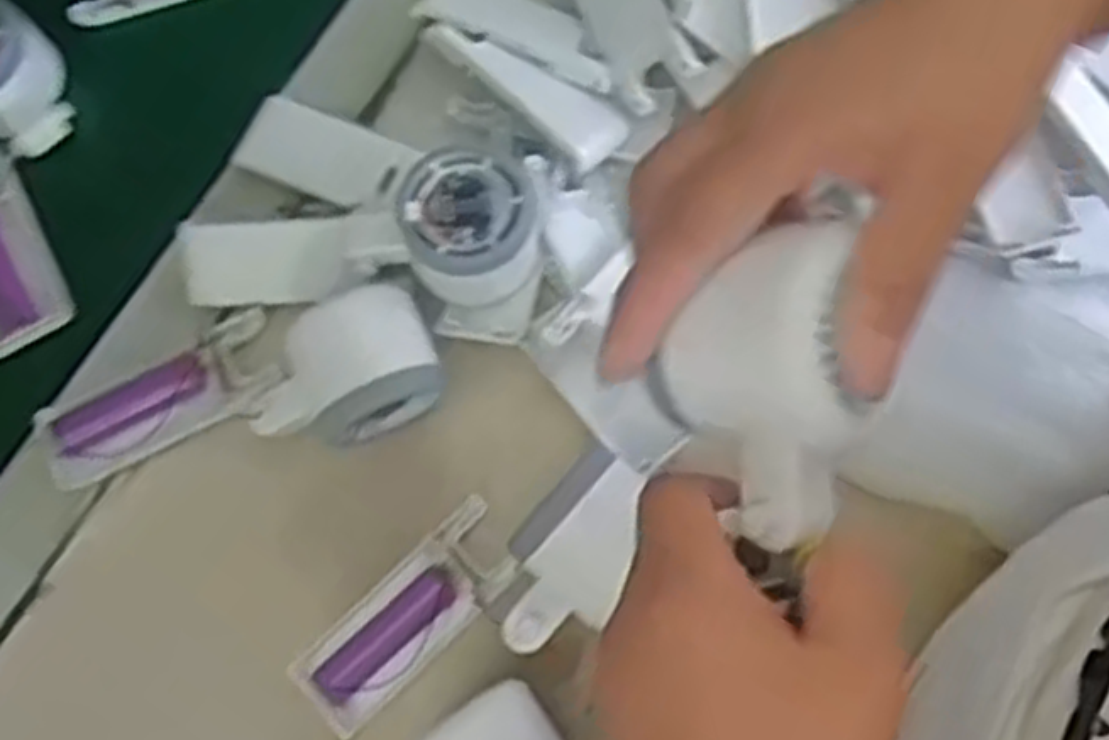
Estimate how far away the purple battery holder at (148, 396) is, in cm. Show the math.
Edge pixels: (37, 437), (266, 315)
True span ~ 11.5 cm
Span in pixels = sqrt((266 - 37)**2 + (437 - 315)**2) = 259 px
Focal length ~ 1210 px
Depth = focal length * true span / span in pixels = 1210 * 11.5 / 259 = 53.7 cm
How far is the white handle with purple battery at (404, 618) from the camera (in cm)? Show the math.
Edge pixels: (298, 686), (486, 505)
True span ~ 11.1 cm
Span in pixels = sqrt((486 - 298)**2 + (686 - 505)**2) = 261 px
Depth = focal length * true span / span in pixels = 1210 * 11.1 / 261 = 51.5 cm
